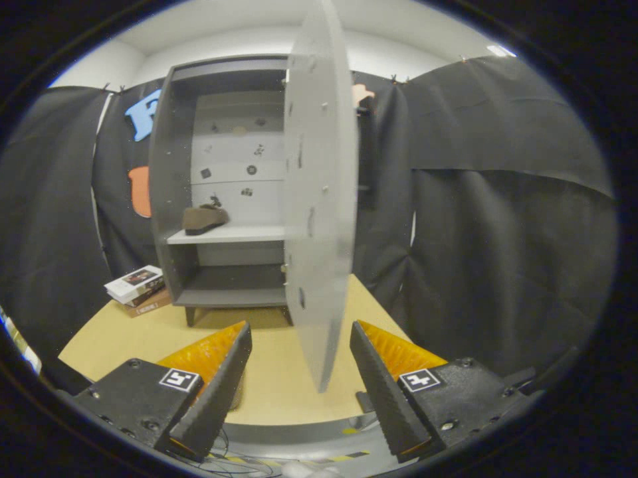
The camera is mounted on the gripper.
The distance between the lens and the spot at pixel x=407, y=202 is 1204 millimetres.
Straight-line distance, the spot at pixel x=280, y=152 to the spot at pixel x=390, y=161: 677 millimetres.
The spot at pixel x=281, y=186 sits 785 millimetres from the camera.
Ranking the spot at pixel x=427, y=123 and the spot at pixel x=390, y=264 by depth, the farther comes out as the spot at pixel x=390, y=264.
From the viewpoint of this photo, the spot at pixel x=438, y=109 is 806 millimetres away.
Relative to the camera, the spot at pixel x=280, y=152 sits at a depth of 754 millimetres.
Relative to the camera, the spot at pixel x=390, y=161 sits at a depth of 1127 millimetres.
